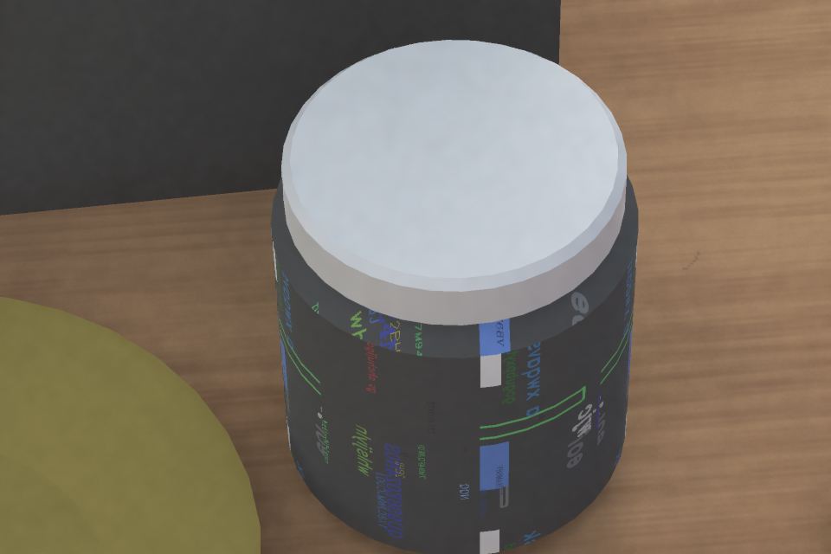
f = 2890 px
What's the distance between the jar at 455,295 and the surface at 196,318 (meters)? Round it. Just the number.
0.14

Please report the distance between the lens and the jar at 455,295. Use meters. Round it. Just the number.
0.61

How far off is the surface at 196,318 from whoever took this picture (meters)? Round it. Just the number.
0.73

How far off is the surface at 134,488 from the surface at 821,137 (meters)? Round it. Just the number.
0.21

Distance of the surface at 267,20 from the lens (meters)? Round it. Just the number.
0.71

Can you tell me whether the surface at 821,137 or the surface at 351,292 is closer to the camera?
surface at 351,292

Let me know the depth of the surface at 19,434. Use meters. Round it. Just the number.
0.70

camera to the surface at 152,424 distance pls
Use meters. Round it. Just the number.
0.69

